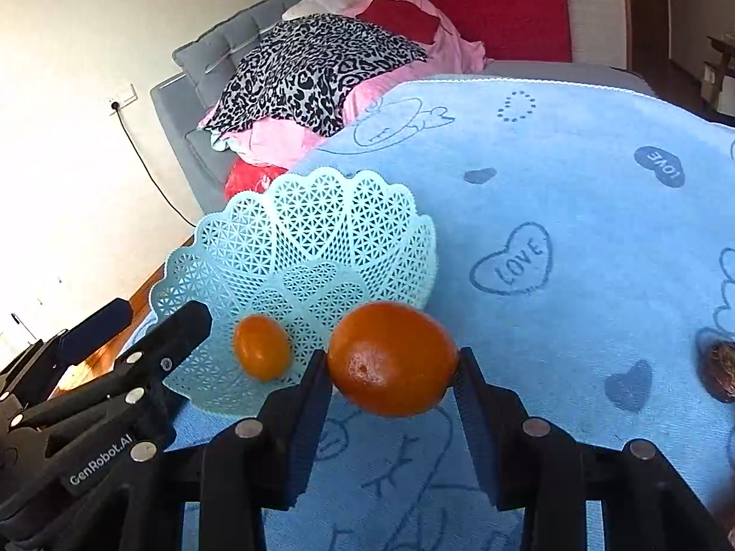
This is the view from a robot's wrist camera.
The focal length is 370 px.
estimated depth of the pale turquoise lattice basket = 31.2 cm
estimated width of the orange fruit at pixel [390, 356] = 3.8 cm
